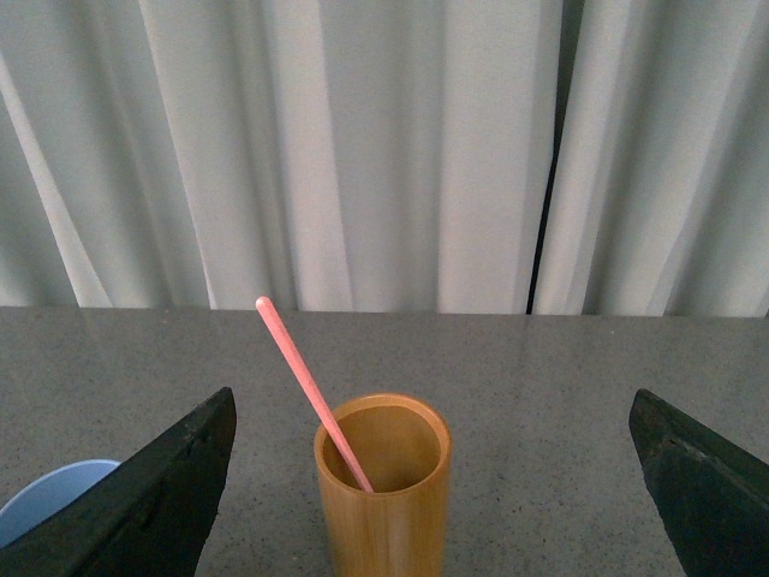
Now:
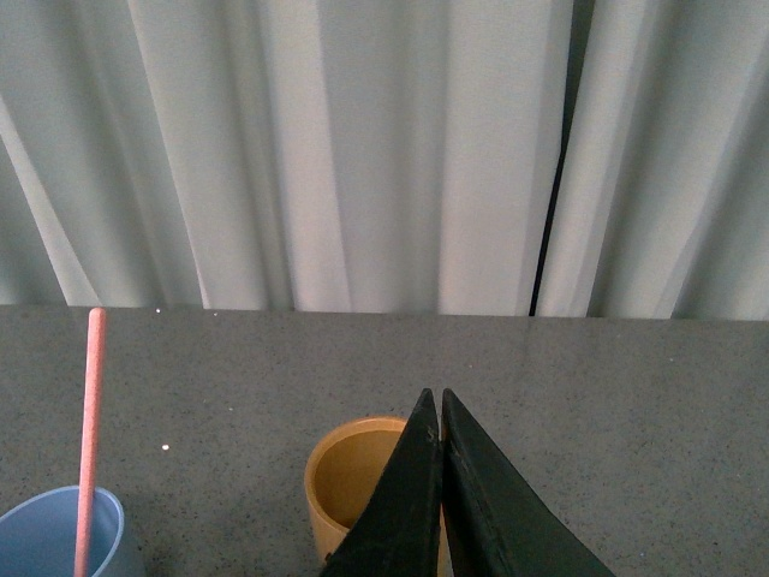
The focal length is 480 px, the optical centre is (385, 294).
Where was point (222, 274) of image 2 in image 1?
[229, 275]
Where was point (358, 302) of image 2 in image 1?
[360, 301]
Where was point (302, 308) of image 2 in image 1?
[305, 307]
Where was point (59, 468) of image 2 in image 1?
[74, 456]
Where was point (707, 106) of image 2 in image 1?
[691, 109]
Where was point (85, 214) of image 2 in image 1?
[98, 217]
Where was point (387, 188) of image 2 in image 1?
[387, 190]
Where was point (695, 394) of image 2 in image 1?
[686, 386]
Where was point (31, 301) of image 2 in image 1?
[44, 303]
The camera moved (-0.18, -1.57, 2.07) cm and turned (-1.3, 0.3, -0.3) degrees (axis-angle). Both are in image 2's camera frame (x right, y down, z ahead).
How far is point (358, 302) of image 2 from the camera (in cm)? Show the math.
Match in image 1: (360, 301)
Lens distortion: small
With the camera's turn undone = (360, 301) rotated by (1.3, -0.3, 0.3) degrees = (357, 290)
Disparity in y = 290 - 302 = -12 px
Pixels from centre = 290 - 294 = -4 px
Depth = (focal length * move down - pixels from centre * move ahead) / disparity = (480 * (-1.57) - (-4) * 2.07) / (-12) = (-753.6 - (-8.28)) / (-12) = -745.32 / (-12) = 62.1 cm
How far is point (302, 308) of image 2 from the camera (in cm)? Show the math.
Match in image 1: (305, 307)
Lens distortion: small
With the camera's turn undone = (305, 307) rotated by (1.3, -0.3, 0.3) degrees = (302, 296)
Disparity in y = 296 - 308 = -12 px
Pixels from centre = 296 - 294 = 2 px
Depth = (focal length * move down - pixels from centre * move ahead) / disparity = (480 * (-1.57) - 2 * 2.07) / (-12) = (-753.6 - 4.14) / (-12) = -757.74 / (-12) = 63.1 cm
